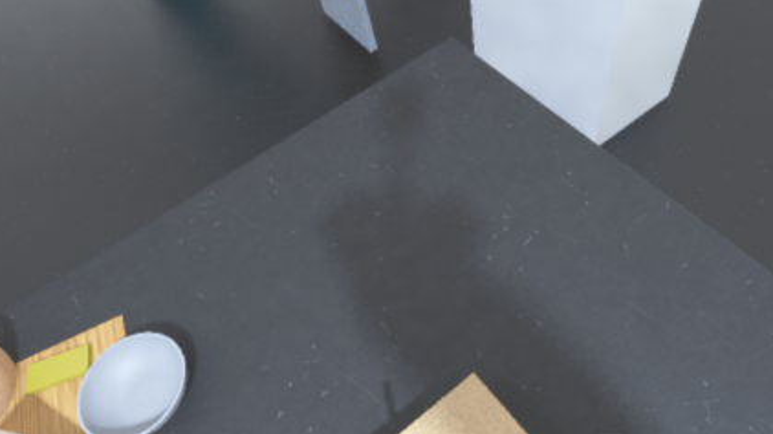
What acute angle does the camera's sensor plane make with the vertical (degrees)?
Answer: 54°.
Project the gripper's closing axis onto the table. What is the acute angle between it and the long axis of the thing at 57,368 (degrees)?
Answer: 19°.
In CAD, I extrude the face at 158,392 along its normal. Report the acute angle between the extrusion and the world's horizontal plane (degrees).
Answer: 90°.
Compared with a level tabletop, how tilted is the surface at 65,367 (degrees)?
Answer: 1°.
